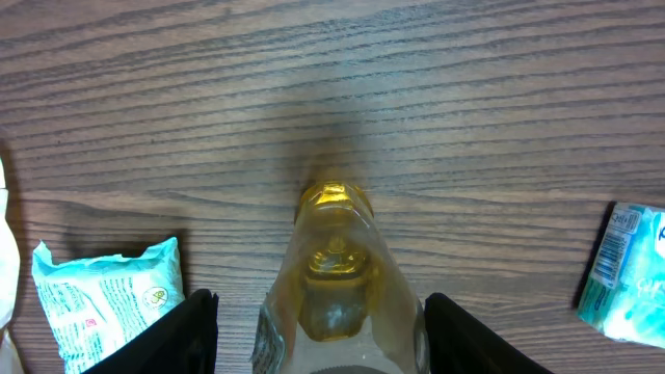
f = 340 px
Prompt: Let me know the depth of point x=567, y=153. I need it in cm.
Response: The depth of point x=567, y=153 is 19.5cm.

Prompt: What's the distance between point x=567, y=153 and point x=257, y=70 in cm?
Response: A string stretched from point x=567, y=153 to point x=257, y=70 would measure 18.6cm.

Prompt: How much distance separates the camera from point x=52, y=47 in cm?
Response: From the viewpoint of this photo, point x=52, y=47 is 18.7cm away.

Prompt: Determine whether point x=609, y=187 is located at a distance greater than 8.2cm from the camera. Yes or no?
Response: yes

